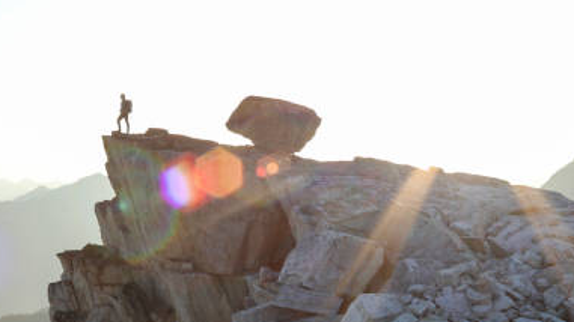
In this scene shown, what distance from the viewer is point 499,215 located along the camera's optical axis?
2191 centimetres

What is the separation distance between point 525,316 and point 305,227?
32.7ft

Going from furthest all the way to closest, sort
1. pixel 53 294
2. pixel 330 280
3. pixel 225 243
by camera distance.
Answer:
pixel 53 294, pixel 225 243, pixel 330 280

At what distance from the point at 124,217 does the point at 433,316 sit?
27302mm

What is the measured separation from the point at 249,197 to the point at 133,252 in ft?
45.2

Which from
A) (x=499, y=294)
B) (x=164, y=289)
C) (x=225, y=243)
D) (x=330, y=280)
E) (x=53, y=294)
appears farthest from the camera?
(x=53, y=294)

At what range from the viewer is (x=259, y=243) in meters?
25.0

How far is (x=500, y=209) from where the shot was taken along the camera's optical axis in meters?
22.4

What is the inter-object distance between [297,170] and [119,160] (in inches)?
536

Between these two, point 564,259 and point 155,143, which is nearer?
point 564,259

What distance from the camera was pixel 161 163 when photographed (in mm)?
27425

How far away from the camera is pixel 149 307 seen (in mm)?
34080

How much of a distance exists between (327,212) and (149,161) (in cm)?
1299

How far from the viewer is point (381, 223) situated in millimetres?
20642

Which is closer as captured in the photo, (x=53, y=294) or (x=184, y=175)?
(x=184, y=175)

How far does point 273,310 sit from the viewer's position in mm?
18058

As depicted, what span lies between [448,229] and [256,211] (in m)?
10.5

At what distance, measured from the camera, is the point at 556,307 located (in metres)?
14.5

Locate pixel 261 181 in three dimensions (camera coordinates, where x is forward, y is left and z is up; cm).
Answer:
(2606, 159, -125)

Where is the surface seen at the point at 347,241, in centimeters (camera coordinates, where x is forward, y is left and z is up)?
(1847, -251, -342)

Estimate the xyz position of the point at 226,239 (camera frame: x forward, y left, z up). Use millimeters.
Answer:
(24902, 3513, -4584)

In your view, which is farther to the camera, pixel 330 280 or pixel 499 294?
pixel 330 280

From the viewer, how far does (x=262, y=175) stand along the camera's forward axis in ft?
86.1
